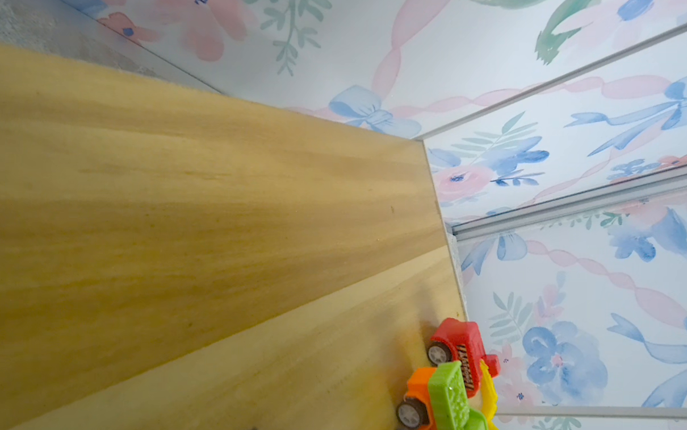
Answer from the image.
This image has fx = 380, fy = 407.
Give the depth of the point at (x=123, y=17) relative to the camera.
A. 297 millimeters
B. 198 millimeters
A
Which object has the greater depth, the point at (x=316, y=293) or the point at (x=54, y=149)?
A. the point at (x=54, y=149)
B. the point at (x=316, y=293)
B
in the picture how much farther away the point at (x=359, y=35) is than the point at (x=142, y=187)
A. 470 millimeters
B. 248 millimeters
B
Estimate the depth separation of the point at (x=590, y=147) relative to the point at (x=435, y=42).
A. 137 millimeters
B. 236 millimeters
B
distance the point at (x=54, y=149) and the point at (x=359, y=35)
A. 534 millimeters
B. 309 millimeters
B
